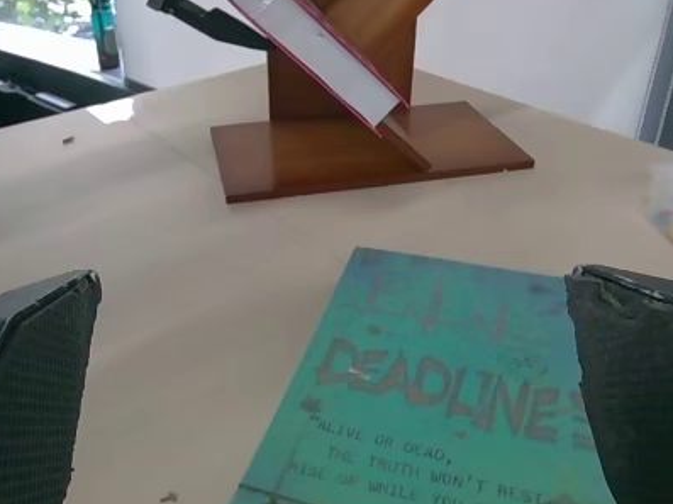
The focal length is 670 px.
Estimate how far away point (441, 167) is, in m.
0.59
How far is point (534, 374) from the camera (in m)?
0.34
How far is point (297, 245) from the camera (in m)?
0.51
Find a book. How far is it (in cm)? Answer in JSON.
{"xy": [305, 26], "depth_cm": 41.7}
